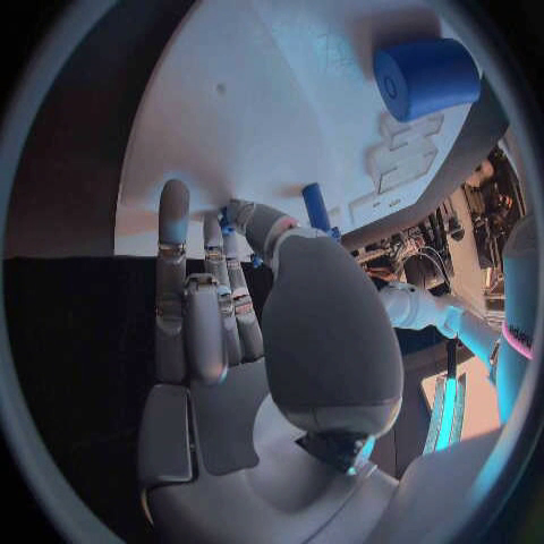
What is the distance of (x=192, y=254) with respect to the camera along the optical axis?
0.638ft

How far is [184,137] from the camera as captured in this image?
0.192ft

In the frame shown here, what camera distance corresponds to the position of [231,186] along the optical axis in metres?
0.103

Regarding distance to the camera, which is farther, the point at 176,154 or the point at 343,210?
the point at 343,210

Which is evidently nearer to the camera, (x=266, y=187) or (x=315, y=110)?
(x=315, y=110)

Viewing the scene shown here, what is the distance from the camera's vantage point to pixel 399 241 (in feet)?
3.484

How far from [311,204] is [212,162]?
0.250 ft

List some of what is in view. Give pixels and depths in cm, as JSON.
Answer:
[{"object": "peg", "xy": [316, 206], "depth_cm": 11.2}]

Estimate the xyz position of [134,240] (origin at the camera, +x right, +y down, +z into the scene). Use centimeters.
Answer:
(-13.1, -2.4, 11.3)

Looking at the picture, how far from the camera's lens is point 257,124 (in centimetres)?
6.6

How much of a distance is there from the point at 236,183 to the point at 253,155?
0.023 metres

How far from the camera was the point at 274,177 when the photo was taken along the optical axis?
4.26 inches

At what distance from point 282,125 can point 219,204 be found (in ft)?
0.229

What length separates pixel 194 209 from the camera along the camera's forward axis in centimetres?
11.0

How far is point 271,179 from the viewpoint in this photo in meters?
0.110

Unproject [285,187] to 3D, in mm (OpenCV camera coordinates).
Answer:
(14, -57, 123)

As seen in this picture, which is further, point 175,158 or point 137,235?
point 137,235

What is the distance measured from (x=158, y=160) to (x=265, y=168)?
6.9 cm
